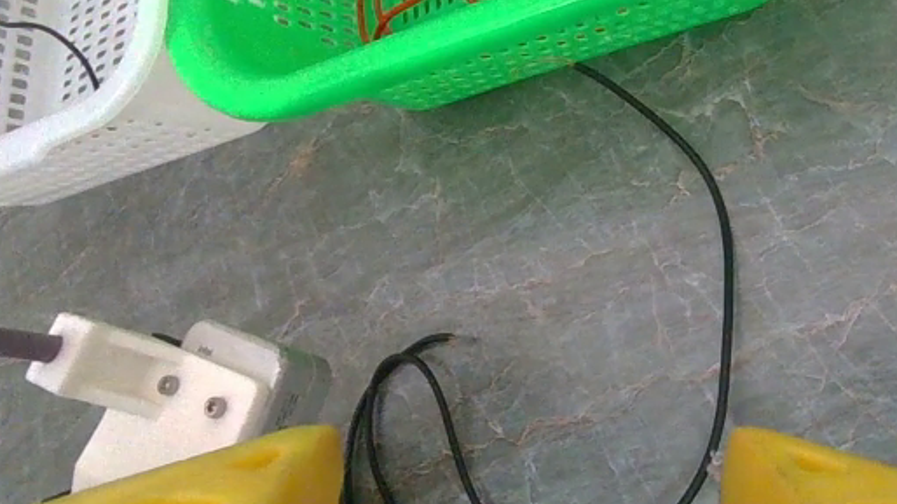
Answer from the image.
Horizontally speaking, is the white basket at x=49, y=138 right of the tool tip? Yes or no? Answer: No.
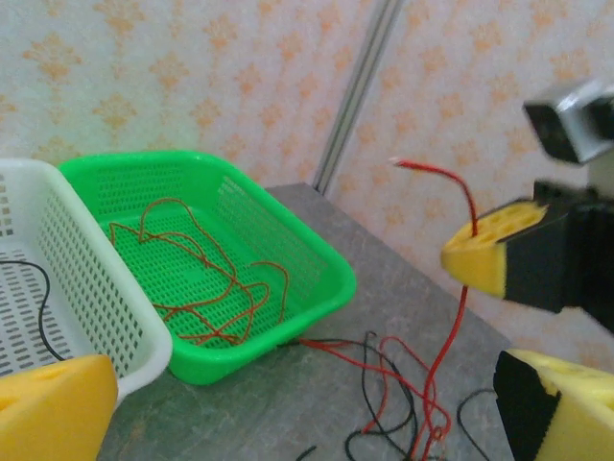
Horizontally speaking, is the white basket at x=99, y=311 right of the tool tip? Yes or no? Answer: No.
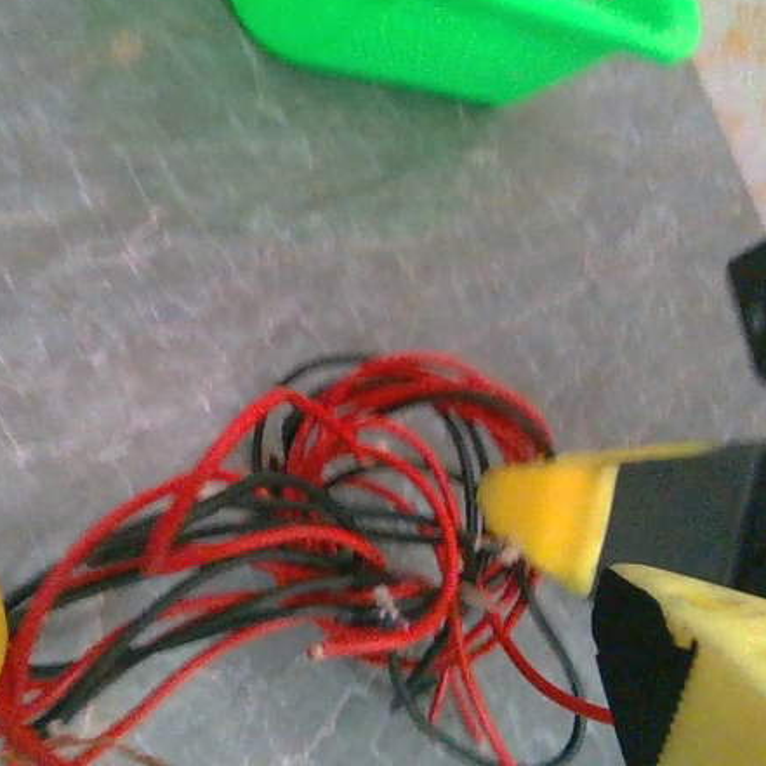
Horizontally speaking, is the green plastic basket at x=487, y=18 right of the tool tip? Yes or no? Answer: Yes.
